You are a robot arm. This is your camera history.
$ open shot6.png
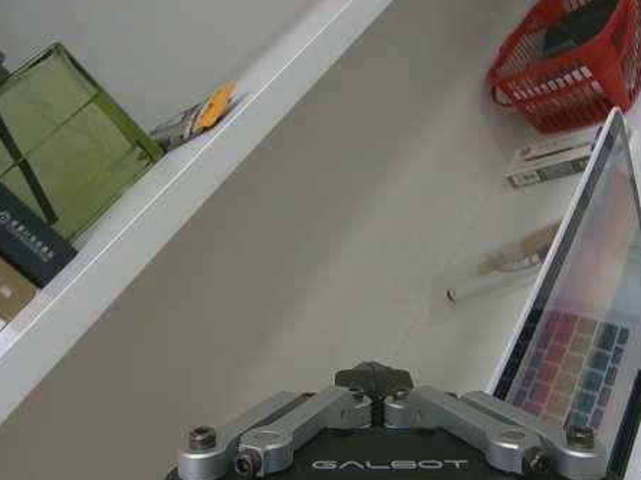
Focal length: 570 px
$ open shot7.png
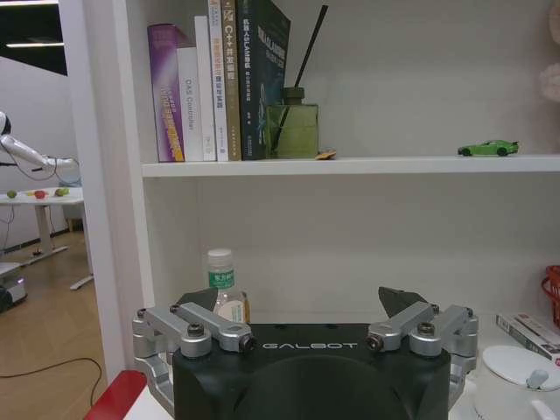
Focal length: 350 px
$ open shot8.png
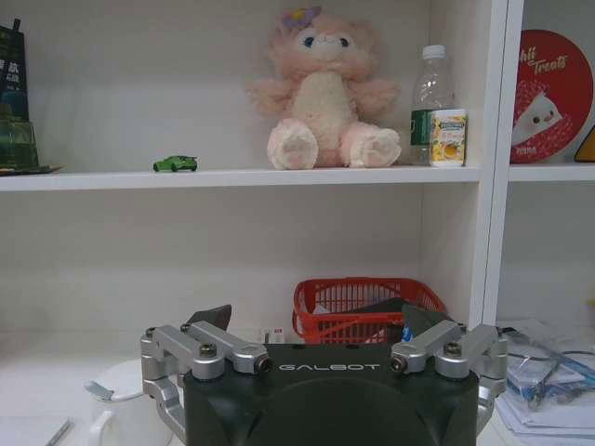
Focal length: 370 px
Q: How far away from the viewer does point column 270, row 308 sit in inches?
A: 30.5
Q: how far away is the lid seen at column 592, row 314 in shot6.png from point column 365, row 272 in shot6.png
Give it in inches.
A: 13.2
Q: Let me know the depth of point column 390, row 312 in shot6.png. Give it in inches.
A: 25.3
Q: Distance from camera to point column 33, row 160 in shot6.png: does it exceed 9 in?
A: yes
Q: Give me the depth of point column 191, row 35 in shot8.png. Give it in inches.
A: 26.4
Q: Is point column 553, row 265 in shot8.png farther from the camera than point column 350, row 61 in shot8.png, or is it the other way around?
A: point column 553, row 265 in shot8.png
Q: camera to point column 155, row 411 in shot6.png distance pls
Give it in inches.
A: 18.9
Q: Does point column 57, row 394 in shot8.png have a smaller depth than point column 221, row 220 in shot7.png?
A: yes
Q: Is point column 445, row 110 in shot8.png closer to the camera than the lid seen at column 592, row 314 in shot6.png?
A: no
